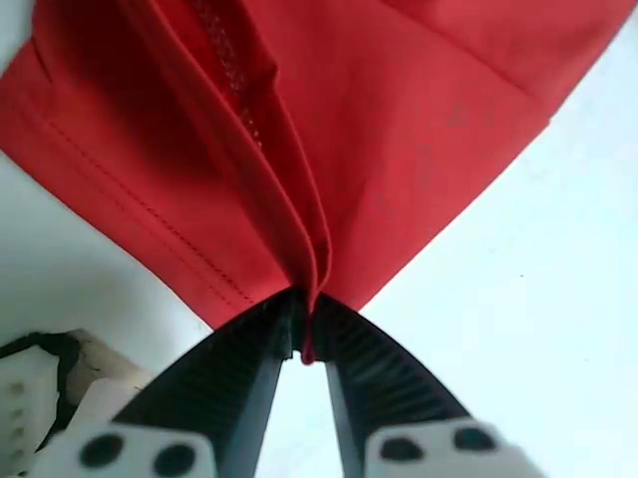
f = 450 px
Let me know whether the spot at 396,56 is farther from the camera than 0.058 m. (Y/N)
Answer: Y
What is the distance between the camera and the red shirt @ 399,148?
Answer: approximately 0.150 m
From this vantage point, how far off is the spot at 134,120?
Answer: approximately 0.137 m
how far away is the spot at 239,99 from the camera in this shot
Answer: approximately 0.140 m
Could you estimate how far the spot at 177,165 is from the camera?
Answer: approximately 0.143 m
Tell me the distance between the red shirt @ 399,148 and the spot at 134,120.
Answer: approximately 0.084 m
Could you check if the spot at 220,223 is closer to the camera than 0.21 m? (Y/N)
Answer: Y
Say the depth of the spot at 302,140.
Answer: approximately 0.146 m
